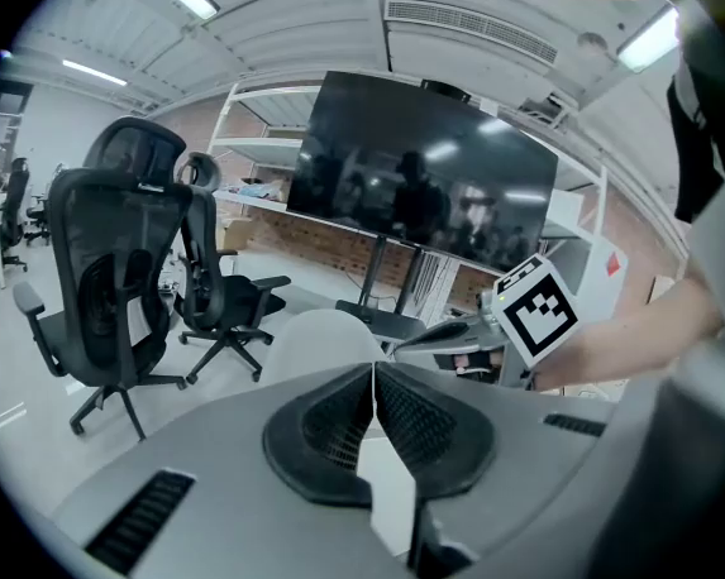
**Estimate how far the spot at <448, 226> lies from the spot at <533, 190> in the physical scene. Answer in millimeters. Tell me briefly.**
Just about 502 mm.

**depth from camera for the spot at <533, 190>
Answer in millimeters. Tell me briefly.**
Around 652 mm.

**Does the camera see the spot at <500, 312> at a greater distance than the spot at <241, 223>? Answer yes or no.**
No

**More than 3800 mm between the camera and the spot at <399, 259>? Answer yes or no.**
No

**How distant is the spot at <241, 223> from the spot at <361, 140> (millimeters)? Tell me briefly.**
roughly 1085 mm

